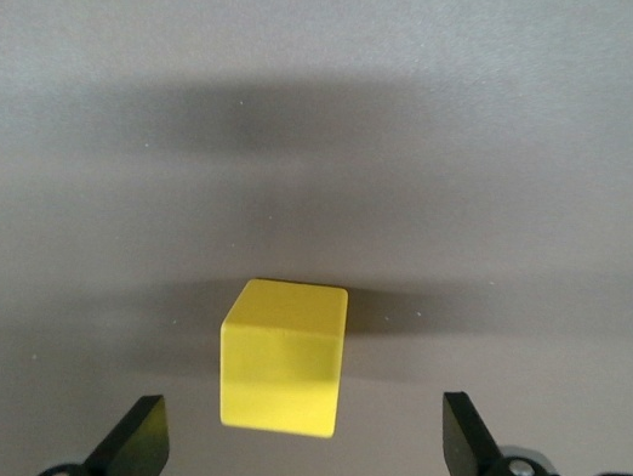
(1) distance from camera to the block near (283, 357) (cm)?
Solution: 19.8 cm
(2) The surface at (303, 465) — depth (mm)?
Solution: 269 mm
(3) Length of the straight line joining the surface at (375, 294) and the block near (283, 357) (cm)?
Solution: 6.1 cm
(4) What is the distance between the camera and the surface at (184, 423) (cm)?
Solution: 26.8 cm
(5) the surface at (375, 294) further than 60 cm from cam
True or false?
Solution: False
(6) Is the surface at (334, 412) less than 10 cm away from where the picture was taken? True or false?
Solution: False
